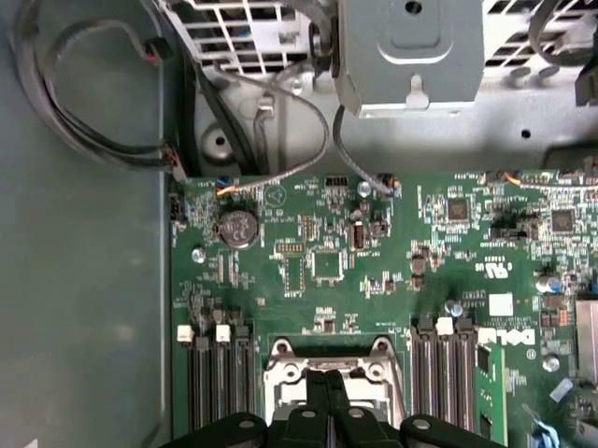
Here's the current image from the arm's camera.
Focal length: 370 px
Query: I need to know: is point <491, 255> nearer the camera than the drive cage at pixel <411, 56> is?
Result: No
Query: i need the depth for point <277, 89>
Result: 19.4 cm
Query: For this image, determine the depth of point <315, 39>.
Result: 15.3 cm
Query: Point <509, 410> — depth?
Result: 20.2 cm
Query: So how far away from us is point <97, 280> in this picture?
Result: 14.3 cm
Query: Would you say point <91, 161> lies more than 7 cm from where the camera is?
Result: Yes
